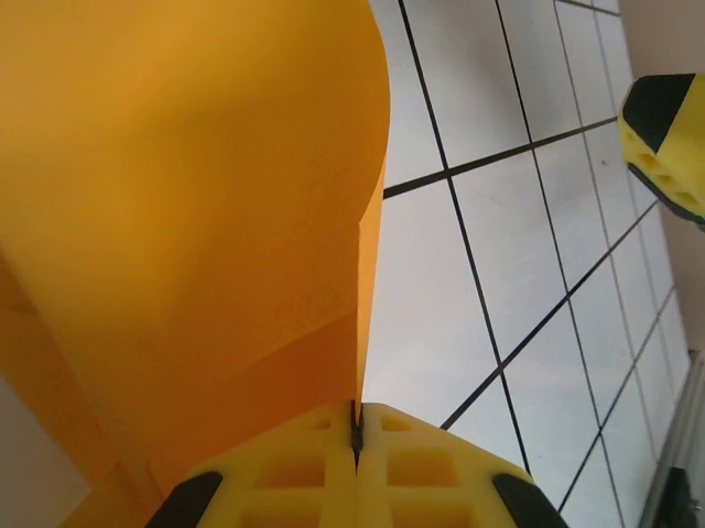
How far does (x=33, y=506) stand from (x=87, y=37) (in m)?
0.10

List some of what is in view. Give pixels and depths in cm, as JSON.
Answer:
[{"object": "paper plane", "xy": [187, 187], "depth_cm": 11.2}]

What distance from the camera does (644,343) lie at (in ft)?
1.28

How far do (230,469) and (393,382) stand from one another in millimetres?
106

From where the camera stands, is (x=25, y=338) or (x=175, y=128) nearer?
(x=25, y=338)

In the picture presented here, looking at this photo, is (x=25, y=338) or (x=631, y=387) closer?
(x=25, y=338)

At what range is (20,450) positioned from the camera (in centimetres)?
8.8

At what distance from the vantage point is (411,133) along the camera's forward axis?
18.7cm

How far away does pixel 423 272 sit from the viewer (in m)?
0.18

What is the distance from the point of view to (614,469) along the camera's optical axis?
0.31 m

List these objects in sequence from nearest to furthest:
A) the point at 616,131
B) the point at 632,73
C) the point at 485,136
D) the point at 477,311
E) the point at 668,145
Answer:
the point at 668,145, the point at 477,311, the point at 485,136, the point at 616,131, the point at 632,73

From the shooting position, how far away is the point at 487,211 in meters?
0.22

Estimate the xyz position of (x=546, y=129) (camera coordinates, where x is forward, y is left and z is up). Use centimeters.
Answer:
(28.8, -13.1, 9.1)

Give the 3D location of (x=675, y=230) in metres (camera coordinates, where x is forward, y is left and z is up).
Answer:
(0.509, -0.384, 0.043)

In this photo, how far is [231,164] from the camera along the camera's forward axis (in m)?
0.11

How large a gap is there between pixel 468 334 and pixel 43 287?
16.5 centimetres

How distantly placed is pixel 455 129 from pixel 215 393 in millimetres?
164

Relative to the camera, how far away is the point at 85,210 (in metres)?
0.10
